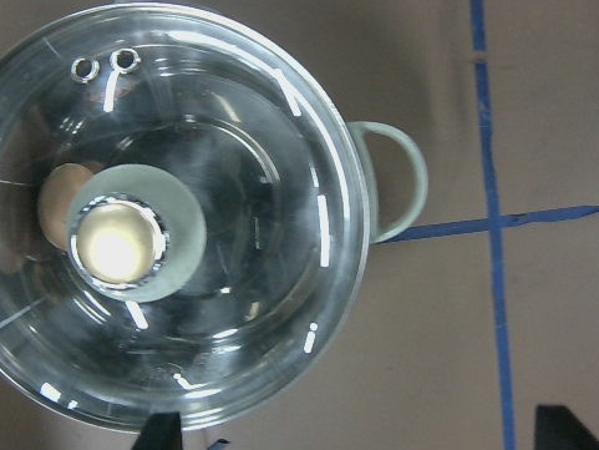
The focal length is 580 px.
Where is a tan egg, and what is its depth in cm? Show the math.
Location: (66, 180)
Edges: (47, 237), (73, 163)
Span in pixels = √((73 − 47)² + (237 − 163)²) = 78 px
Actual span ≈ 5.2 cm
Distance from the camera = focal length × actual span / span in pixels = 580 × 5.2 / 78 = 38.7 cm
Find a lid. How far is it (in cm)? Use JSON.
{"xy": [174, 90], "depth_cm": 39.0}
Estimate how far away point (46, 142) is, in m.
0.364
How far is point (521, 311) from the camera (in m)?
0.467
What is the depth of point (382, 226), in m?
0.458
